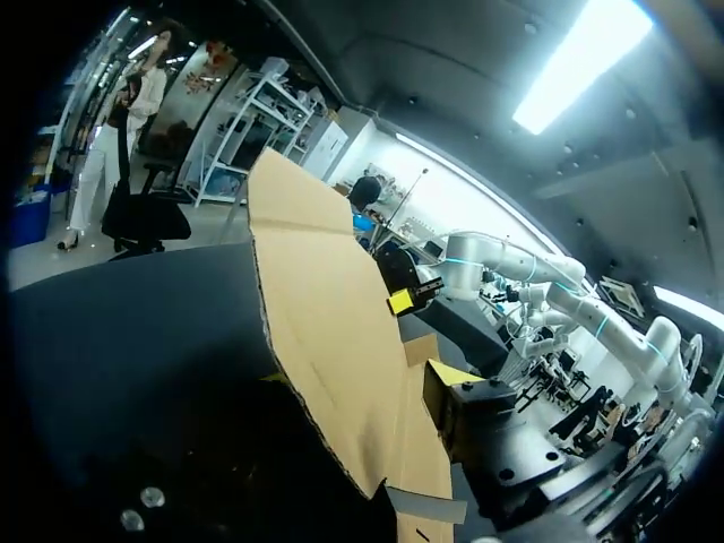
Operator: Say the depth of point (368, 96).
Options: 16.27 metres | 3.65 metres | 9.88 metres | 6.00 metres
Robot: 3.65 metres
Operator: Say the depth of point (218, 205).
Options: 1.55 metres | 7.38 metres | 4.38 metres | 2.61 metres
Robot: 2.61 metres
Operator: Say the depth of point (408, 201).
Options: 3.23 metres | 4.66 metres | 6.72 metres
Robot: 4.66 metres
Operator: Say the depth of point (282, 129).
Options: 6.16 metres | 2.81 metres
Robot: 2.81 metres
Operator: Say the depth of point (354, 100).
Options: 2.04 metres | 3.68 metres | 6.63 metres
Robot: 3.68 metres
